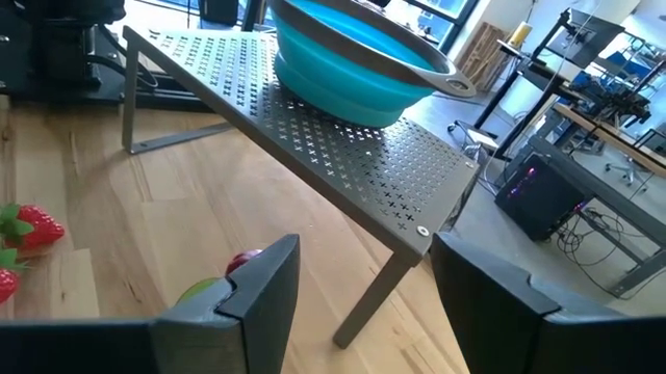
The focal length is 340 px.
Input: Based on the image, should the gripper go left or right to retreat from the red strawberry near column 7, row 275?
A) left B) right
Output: B
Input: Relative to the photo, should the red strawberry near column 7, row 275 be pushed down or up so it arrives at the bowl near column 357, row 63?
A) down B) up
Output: B
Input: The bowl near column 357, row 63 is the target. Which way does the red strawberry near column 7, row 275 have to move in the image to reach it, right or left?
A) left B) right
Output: B
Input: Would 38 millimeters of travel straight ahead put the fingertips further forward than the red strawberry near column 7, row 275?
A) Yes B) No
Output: B
